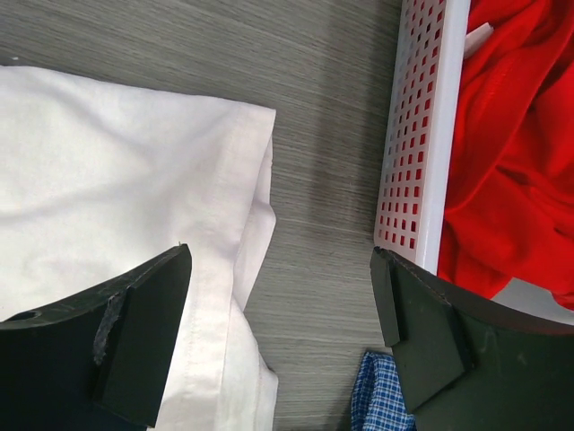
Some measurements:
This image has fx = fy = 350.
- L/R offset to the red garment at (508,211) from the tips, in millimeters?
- Looks like 129mm right.
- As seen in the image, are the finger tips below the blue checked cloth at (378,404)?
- No.
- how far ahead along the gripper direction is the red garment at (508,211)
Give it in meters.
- I'd say 0.048m.
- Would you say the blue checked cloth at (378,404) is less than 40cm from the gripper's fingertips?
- yes
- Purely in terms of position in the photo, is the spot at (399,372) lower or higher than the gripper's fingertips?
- In the photo, the spot at (399,372) appears lower than the gripper's fingertips.
